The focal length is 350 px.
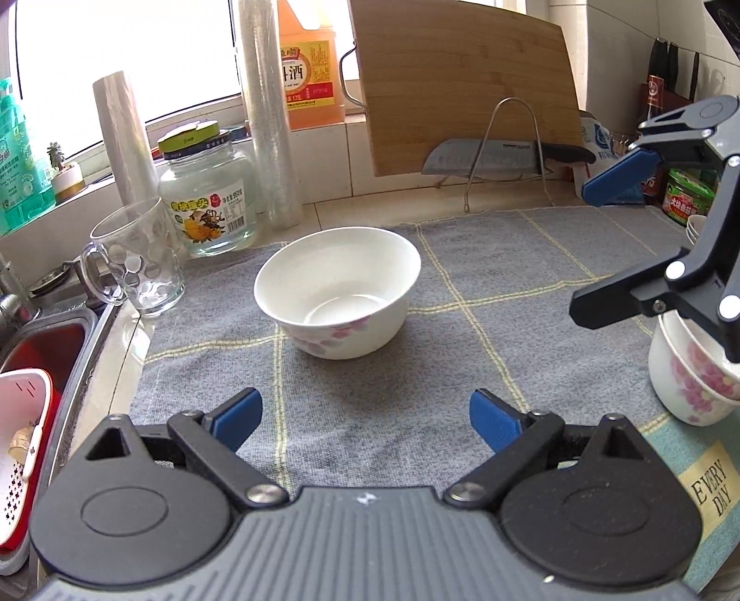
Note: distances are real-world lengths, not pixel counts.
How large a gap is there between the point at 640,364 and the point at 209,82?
67.9 centimetres

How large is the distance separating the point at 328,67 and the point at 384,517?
47.4cm

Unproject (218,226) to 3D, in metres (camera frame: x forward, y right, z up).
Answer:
(0.346, -0.161, 0.092)

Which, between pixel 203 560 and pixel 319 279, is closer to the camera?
pixel 203 560

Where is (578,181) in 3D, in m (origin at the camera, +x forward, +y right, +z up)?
(0.461, 0.350, 0.212)

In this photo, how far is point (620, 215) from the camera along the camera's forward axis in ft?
1.336

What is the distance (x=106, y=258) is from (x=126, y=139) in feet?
0.531

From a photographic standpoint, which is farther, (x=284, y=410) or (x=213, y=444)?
(x=284, y=410)

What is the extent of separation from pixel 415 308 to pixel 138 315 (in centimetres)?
27.2

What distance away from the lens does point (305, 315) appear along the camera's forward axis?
0.855ft

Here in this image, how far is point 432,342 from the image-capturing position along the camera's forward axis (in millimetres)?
243

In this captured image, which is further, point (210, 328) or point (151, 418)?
point (210, 328)

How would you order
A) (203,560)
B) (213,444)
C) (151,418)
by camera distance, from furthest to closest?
(151,418)
(213,444)
(203,560)

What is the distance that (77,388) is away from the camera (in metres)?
0.216

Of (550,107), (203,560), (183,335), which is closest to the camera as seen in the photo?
(203,560)

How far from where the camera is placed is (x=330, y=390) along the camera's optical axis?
0.215 metres

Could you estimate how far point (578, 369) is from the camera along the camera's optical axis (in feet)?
0.687

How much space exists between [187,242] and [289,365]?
0.227 metres

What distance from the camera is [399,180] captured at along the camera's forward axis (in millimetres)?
478

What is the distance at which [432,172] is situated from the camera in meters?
0.388

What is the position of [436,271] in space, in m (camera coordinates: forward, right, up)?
(0.313, 0.065, 0.036)

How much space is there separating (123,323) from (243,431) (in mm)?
269

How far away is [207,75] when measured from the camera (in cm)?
43.1
